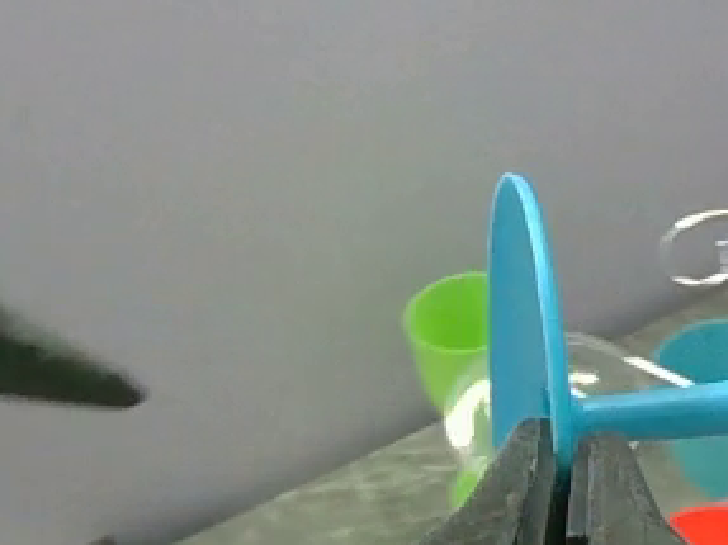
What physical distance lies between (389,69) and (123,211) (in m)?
0.189

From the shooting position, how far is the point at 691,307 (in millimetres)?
929

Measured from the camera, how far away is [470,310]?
74.2 cm

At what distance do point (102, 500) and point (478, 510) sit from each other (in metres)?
0.750

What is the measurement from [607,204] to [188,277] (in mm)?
332

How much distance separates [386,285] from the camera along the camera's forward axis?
32.55 inches

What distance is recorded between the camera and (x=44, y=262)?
2.357 feet

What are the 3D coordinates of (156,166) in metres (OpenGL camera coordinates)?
(-0.121, 0.064, -0.718)

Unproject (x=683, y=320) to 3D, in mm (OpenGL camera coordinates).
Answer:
(274, -41, -918)

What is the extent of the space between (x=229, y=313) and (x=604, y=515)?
0.692m

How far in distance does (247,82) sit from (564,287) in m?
0.325

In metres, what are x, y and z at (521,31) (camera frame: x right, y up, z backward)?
(0.111, 0.168, -0.772)

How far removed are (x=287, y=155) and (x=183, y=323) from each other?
0.132 metres

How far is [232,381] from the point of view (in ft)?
2.667

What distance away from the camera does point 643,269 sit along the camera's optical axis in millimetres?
927

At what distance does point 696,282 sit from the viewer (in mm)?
948

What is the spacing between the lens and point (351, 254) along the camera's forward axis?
31.57 inches

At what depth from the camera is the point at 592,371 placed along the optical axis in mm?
878
